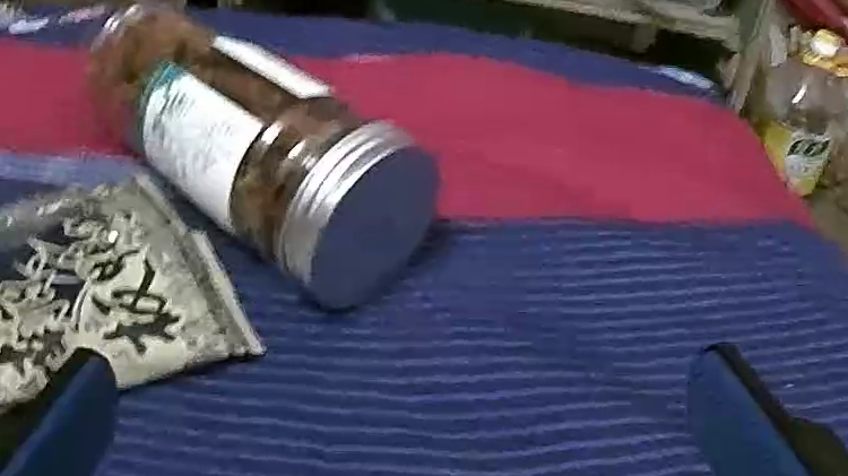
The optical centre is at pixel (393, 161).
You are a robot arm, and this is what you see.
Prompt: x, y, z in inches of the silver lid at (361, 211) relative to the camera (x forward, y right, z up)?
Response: (7.7, -0.4, -0.7)

